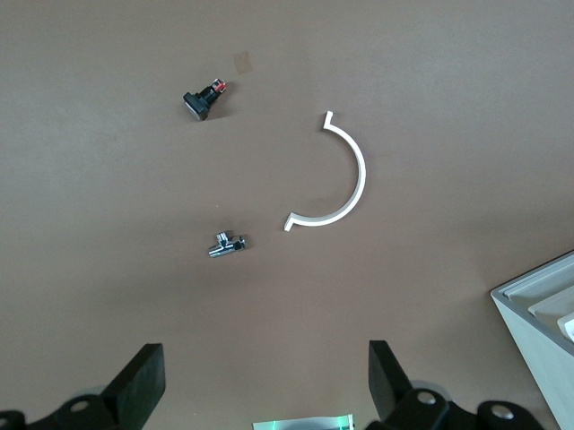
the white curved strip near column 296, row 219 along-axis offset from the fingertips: 15.4 inches
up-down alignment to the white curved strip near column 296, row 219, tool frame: Up by 1.1 inches
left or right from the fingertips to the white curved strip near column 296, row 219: Right
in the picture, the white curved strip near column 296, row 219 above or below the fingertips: Above
